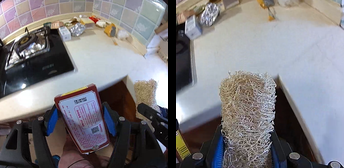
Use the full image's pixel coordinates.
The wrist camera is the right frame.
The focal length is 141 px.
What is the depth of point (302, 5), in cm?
28.8
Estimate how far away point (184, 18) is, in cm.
37.3
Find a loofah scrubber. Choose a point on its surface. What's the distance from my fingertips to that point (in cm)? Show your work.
Where the fingertips would meet: pixel (245, 133), depth ≈ 12.9 cm
Loofah scrubber: pixel (248, 122), depth ≈ 9.9 cm
Ahead = object depth - fingertip depth = 9.9 - 12.9 = -3.0 cm
Right of the fingertips ≈ 0.2 cm
Down from the fingertips ≈ -1.7 cm
Distance = √(ahead² + right² + down²) = √((-3.0)² + 0.2² + (-1.7)²) = 3.5 cm
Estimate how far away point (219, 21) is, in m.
0.36
